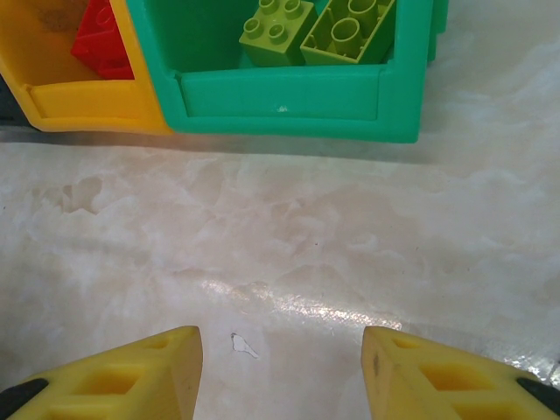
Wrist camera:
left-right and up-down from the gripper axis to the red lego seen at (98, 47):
left by 10.7 cm; up by 7.3 cm
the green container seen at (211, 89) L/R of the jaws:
left
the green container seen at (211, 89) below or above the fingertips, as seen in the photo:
above
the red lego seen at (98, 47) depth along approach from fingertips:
15.6 cm
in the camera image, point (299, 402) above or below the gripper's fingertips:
below
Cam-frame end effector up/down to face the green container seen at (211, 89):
up
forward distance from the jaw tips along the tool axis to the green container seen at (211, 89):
9.4 cm
